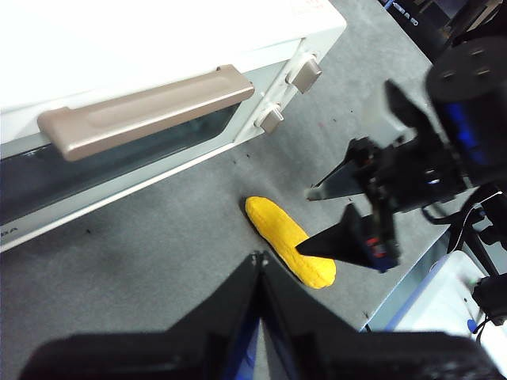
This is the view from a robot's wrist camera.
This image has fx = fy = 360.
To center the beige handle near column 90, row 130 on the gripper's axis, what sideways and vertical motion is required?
Left: 0.088 m, then up: 0.035 m
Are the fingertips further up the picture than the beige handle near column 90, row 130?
No
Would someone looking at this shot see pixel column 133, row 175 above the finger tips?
Yes
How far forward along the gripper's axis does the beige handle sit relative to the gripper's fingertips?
0.080 m
